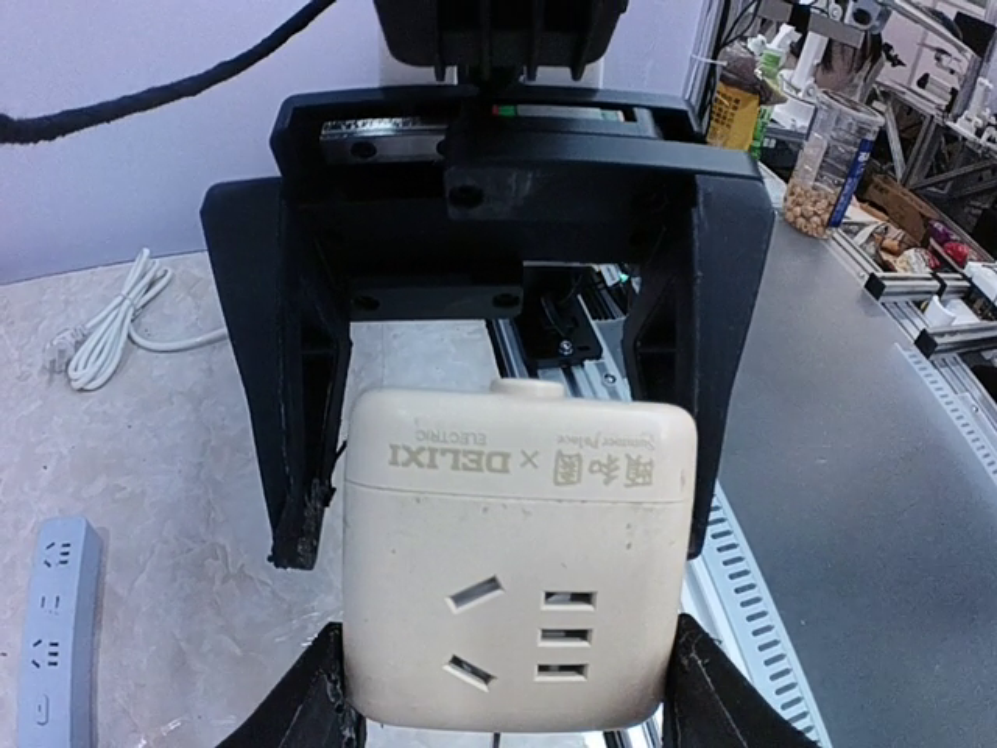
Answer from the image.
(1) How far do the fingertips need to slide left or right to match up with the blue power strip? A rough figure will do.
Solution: left: 264 millimeters
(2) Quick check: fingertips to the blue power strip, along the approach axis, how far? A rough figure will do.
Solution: 67 millimeters
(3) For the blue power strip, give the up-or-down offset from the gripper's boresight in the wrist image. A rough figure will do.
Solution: down: 158 millimeters
